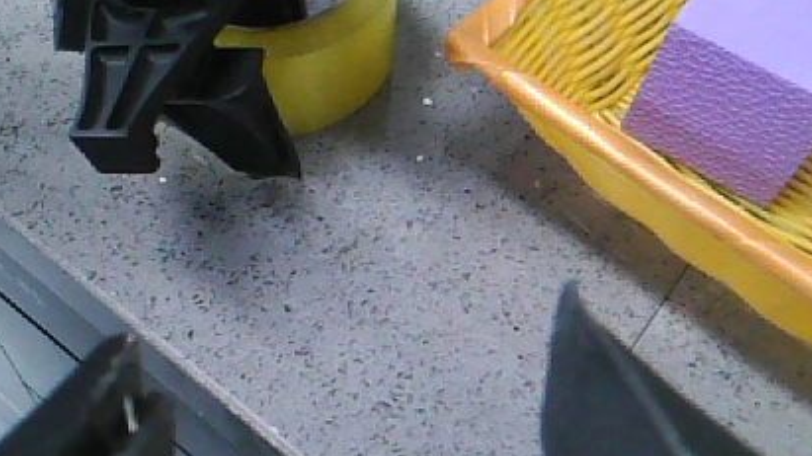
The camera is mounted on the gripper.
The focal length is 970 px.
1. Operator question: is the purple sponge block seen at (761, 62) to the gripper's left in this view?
No.
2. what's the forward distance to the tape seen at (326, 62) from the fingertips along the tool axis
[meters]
Around 0.254 m.
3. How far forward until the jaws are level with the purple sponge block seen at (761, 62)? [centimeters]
Around 20.8 cm.
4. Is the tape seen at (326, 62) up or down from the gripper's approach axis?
Down.
